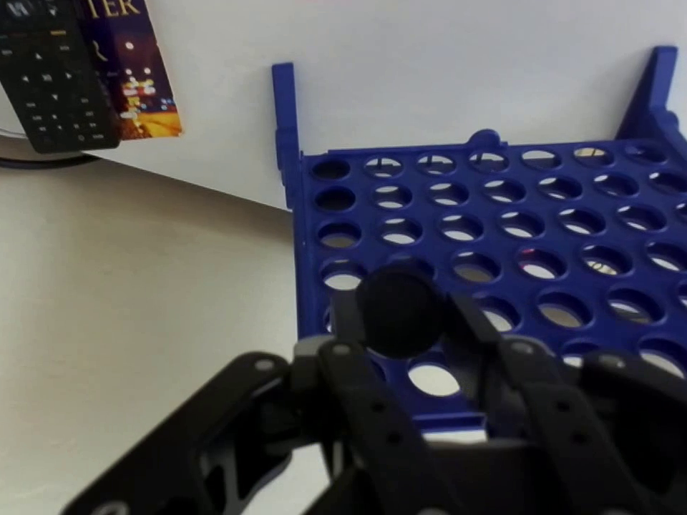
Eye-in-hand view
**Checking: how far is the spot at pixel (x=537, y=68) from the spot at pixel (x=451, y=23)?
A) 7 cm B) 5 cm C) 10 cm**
A

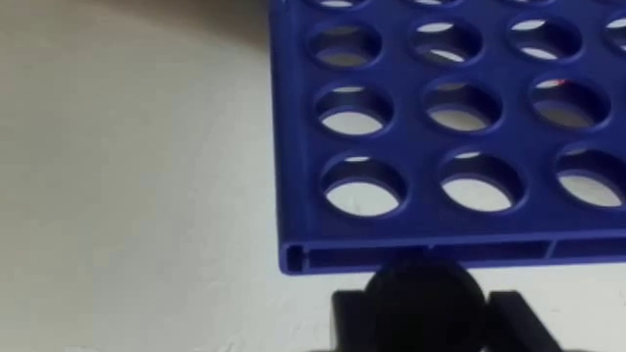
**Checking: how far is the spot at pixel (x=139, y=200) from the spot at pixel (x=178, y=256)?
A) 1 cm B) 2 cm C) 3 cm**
C

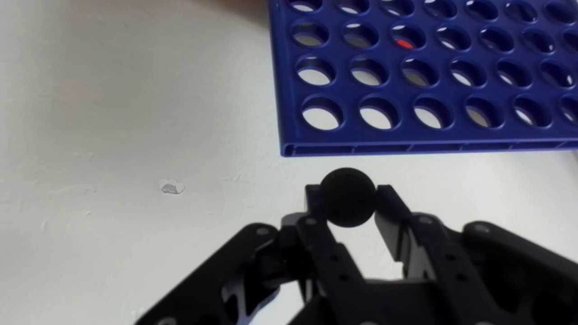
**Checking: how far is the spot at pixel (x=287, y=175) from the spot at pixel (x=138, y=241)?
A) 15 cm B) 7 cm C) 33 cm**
A

